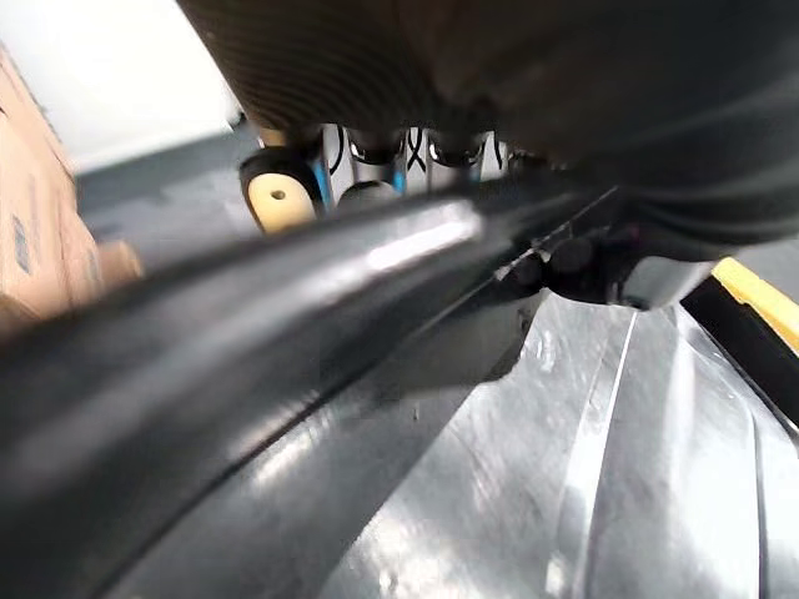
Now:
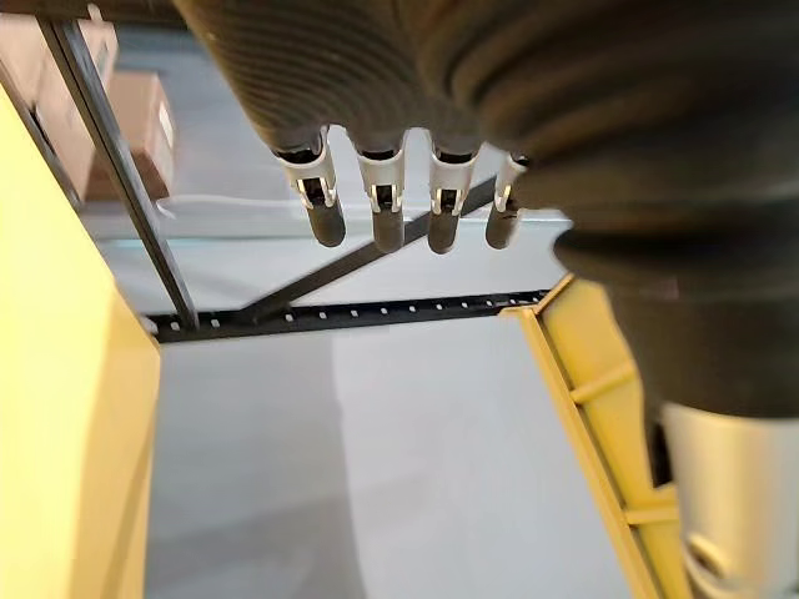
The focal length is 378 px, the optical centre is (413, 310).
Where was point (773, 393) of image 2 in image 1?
on the gripper
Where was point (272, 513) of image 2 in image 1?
out of view
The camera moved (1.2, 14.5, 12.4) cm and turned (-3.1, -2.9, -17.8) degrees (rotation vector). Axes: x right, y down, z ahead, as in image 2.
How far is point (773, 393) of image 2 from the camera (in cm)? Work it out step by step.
In image 1: it moves with the camera, so can't triangulate
Depth: about 5.1 cm
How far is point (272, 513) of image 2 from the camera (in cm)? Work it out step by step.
In image 1: out of view, so can't triangulate
Depth: about 70.1 cm
